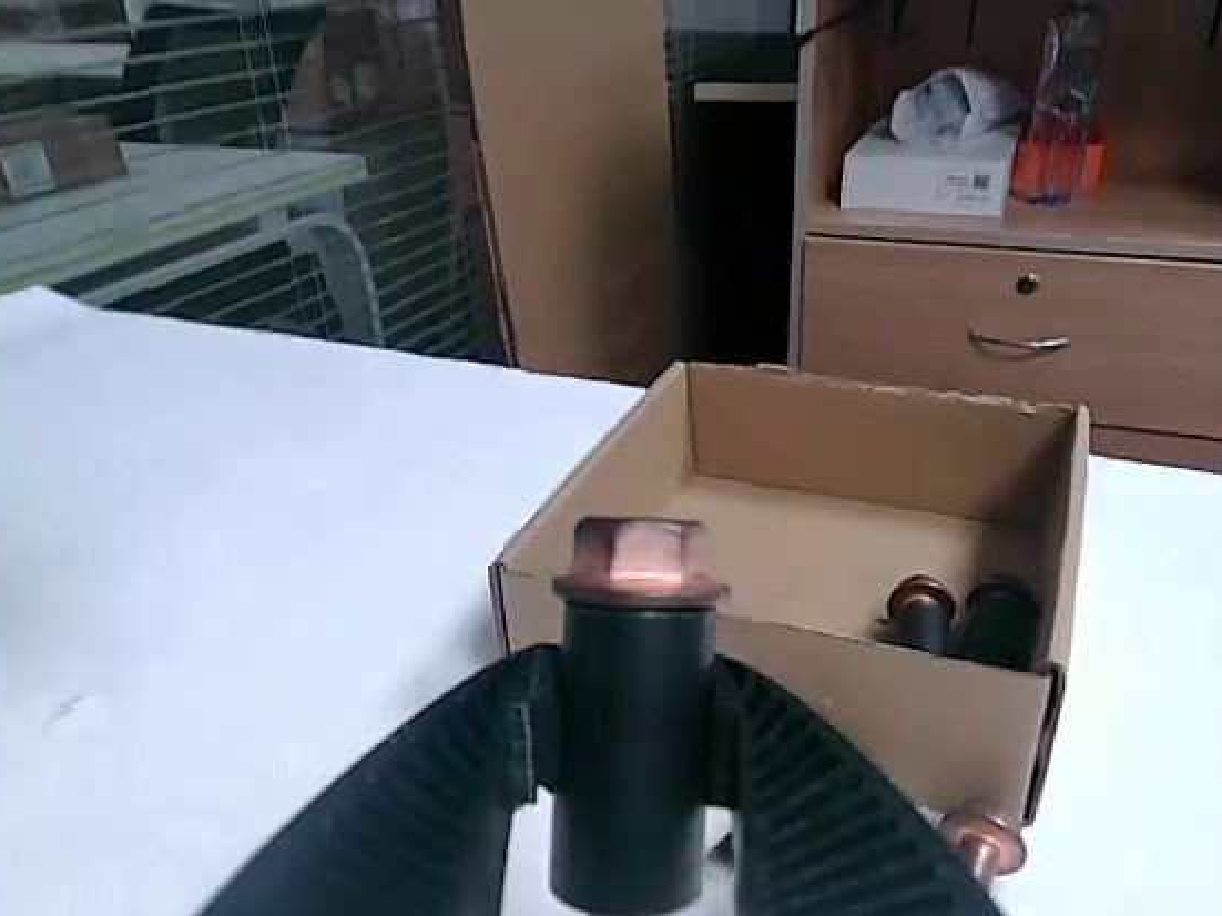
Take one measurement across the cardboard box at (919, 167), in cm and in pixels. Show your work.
True size ≈ 18.8 cm
Edge pixels: (844, 164), (1010, 172)
Apparent size = sqrt((1010 - 844)^2 + (172 - 164)^2) = 166 px
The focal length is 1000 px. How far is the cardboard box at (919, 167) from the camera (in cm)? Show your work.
Distance from the camera = focal length * true size / apparent size = 1000 * 18.8 / 166 = 113.3 cm
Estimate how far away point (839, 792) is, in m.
0.10
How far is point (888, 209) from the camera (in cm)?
118.2
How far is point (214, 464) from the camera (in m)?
0.45
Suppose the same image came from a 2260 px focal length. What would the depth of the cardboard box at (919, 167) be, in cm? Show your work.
Distance from the camera = focal length * true size / apparent size = 2260 * 18.8 / 166 = 256.0 cm
